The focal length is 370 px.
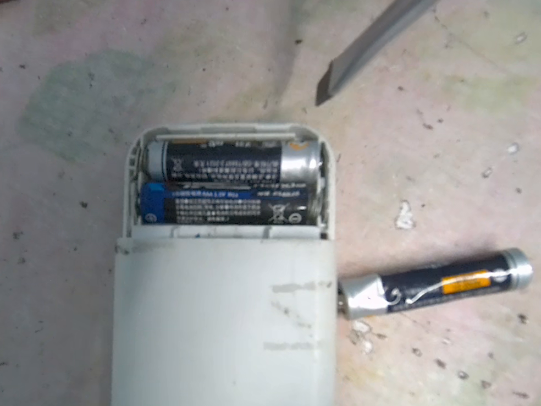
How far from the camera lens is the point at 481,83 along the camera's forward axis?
114mm

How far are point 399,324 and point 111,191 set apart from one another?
0.09 meters

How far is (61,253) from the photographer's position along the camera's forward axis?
4.07 inches

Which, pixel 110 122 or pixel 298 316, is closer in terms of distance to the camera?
pixel 298 316

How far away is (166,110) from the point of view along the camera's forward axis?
113 millimetres

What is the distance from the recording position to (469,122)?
11.2 centimetres

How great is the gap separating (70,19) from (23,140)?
39mm

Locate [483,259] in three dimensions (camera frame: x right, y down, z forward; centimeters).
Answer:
(5.1, 1.4, 9.8)

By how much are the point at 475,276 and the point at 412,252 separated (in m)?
0.01

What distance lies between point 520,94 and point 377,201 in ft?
0.15

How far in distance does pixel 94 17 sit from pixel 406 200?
0.11 m

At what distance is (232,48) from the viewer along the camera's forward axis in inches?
4.60

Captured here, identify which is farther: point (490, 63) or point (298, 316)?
point (490, 63)

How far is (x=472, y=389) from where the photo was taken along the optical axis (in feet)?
0.32

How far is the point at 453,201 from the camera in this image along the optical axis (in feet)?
0.35

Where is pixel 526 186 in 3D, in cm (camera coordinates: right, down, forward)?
(6.5, -0.3, 10.9)

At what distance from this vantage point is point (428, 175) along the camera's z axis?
0.11 metres

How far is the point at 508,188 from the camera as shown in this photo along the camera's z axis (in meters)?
0.11

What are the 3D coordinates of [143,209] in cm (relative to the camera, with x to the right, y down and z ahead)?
(-3.3, 0.2, 9.3)

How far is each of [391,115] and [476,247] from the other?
4.0 cm

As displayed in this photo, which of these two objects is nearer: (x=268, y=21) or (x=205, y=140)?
(x=205, y=140)
